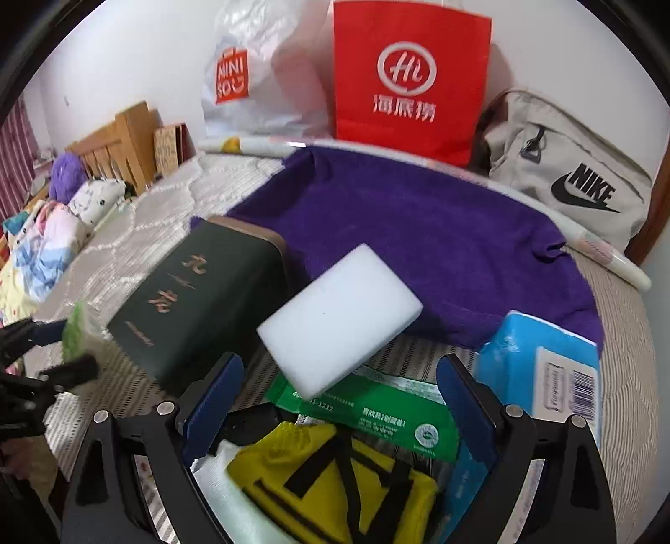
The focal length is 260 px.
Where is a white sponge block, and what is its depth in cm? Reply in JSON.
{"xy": [338, 322], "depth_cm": 13.1}
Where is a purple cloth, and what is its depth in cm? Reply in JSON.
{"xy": [478, 255], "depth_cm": 23.3}
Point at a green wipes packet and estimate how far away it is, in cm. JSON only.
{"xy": [392, 409], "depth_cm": 14.8}
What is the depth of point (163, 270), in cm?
14.2
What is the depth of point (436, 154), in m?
0.343
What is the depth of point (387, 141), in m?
0.360
